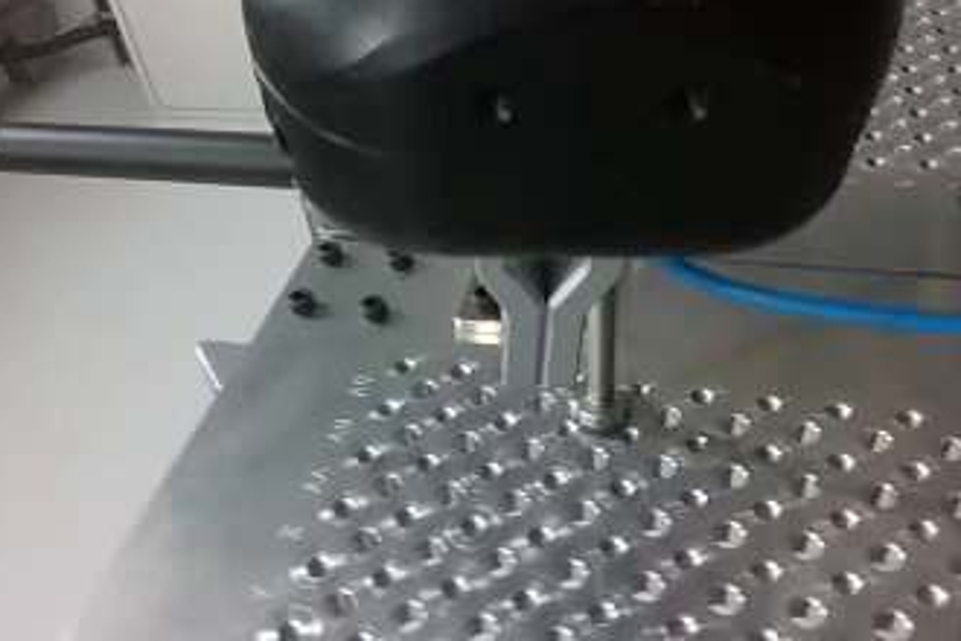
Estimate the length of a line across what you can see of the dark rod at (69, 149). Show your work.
Physical size ≈ 2.7 cm
Endpoints: (68, 173), (71, 127)
Size in the image = √((71 − 68)² + (173 − 127)²) = 46 px
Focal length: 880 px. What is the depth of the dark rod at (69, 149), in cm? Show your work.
Depth = focal length × physical size ÷ size in the image = 880 × 2.7 ÷ 46 = 51.7 cm
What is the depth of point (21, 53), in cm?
203.5
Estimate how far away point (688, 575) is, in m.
0.234
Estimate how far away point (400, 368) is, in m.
0.308
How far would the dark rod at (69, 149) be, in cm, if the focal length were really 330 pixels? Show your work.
Depth = focal length × physical size ÷ size in the image = 330 × 2.7 ÷ 46 = 19.4 cm
